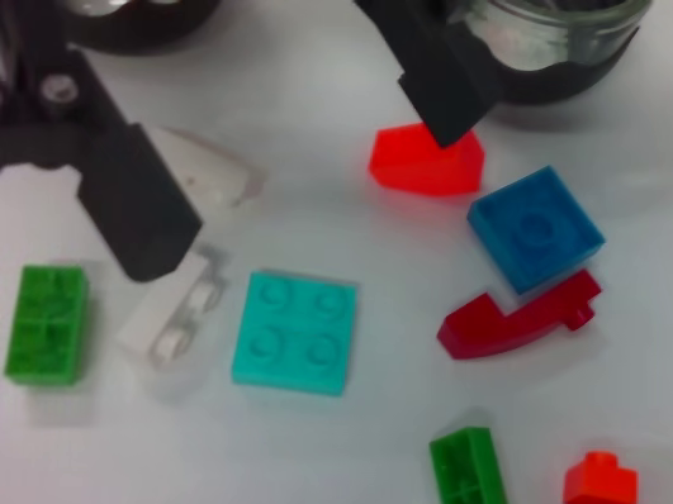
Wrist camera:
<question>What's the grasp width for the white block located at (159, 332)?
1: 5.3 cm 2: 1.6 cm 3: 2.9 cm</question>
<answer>2</answer>
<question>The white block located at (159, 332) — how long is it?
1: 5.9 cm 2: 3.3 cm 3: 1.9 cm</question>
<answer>2</answer>
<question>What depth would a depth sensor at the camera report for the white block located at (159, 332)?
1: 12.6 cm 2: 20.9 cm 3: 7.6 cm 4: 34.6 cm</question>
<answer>2</answer>
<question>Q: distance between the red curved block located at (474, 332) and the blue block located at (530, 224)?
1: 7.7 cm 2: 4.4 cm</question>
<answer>2</answer>
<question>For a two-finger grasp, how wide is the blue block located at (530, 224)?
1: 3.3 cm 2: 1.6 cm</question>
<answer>1</answer>
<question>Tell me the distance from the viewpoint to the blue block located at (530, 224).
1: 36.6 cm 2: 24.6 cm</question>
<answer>2</answer>
